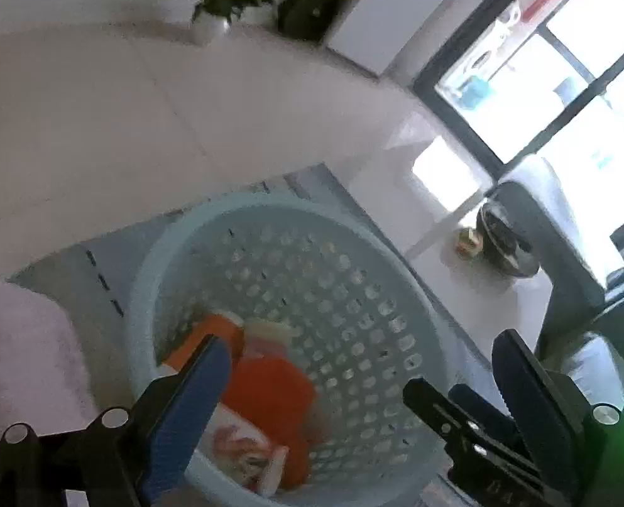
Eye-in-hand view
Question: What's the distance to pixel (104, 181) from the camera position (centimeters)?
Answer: 96.4 centimetres

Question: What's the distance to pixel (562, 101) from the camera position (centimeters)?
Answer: 268.0 centimetres

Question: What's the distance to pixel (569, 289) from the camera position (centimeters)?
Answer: 134.3 centimetres

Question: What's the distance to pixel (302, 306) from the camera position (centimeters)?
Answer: 38.7 centimetres

